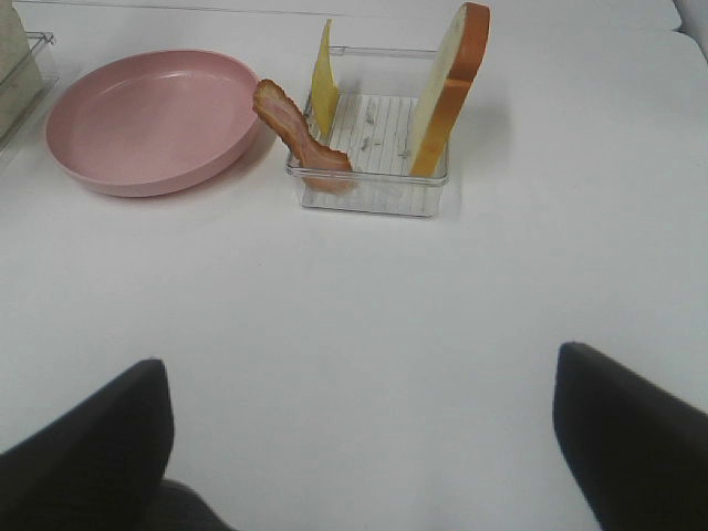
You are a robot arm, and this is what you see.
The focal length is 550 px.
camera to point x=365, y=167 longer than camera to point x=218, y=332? yes
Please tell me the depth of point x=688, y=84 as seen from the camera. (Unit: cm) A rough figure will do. approximately 58 centimetres
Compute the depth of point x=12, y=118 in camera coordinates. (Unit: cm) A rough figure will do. approximately 57 centimetres
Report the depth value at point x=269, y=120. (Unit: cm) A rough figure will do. approximately 44 centimetres
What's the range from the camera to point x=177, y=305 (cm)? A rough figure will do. approximately 42 centimetres
